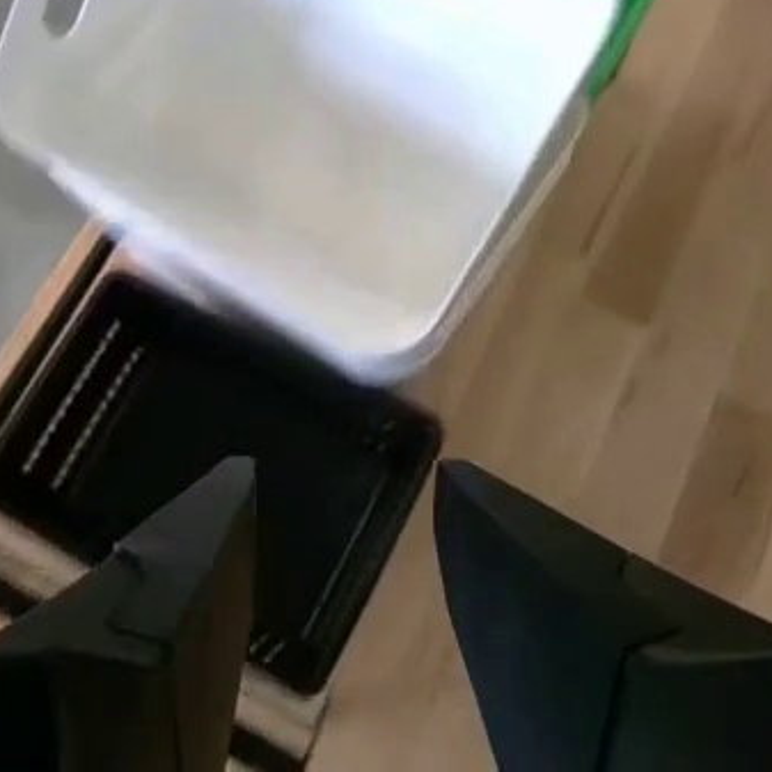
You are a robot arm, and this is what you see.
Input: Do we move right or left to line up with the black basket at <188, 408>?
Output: left
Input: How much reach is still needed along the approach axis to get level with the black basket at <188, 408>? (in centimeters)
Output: 23.5 centimeters
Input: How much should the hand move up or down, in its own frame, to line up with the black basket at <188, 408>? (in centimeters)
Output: 8.6 centimeters down
